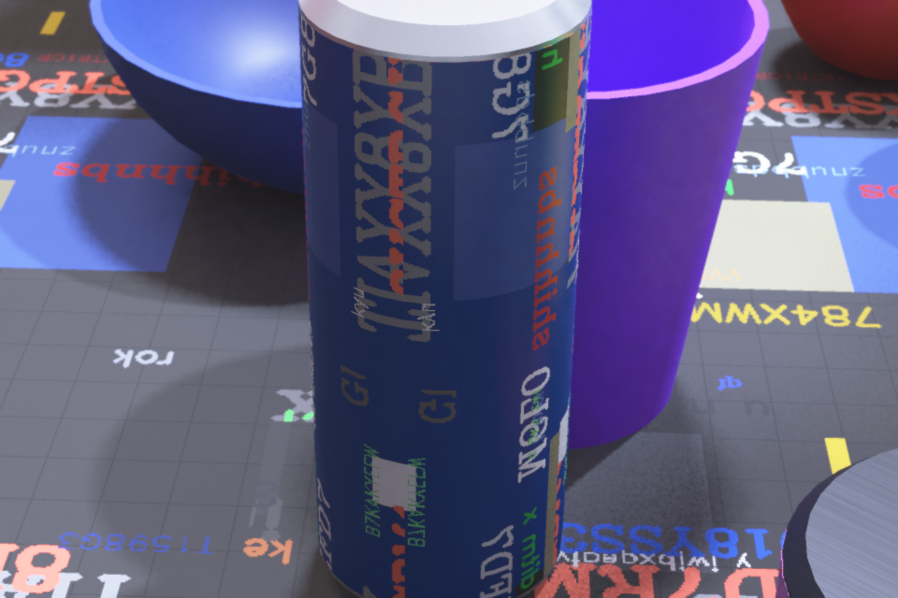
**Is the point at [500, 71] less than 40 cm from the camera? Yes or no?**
Yes

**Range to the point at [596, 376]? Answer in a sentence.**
Its depth is about 41.8 cm.

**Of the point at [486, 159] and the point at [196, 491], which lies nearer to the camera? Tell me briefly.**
Going with the point at [486, 159].

